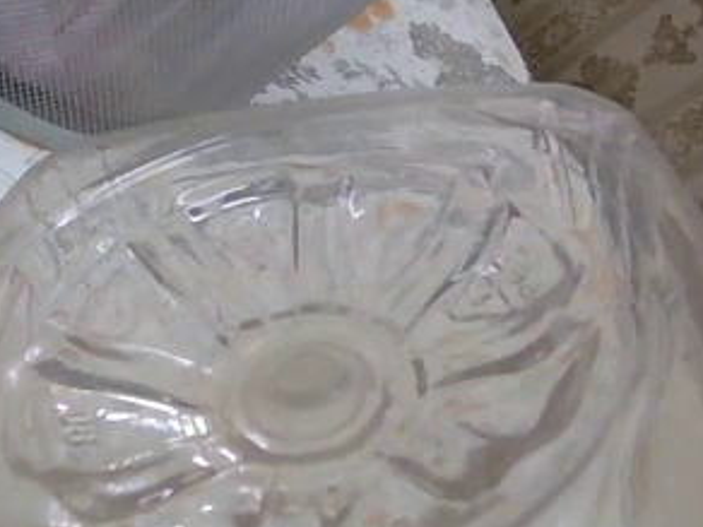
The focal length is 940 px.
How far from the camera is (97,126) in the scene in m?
0.390

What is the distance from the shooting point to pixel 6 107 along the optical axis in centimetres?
37.8

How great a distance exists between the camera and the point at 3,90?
1.218 feet

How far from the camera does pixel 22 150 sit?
15.58 inches

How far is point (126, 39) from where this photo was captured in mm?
341

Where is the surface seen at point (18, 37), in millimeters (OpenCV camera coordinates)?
(-128, -86, 349)

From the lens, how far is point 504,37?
78.3cm

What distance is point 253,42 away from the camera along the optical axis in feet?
1.172

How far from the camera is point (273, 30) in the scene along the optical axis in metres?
0.354

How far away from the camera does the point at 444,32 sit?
2.348 feet
